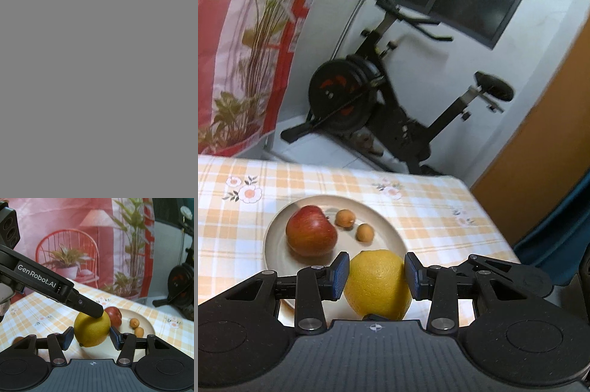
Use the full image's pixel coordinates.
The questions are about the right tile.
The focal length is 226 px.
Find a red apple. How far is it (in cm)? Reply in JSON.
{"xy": [310, 231], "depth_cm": 24.7}
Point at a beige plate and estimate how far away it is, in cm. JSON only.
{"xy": [272, 241], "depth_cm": 25.9}
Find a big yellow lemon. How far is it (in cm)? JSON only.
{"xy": [378, 283], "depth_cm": 14.7}
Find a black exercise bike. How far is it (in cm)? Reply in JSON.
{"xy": [369, 99], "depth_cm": 113.6}
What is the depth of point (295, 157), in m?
1.187
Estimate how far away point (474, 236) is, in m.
0.457
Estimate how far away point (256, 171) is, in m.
0.347
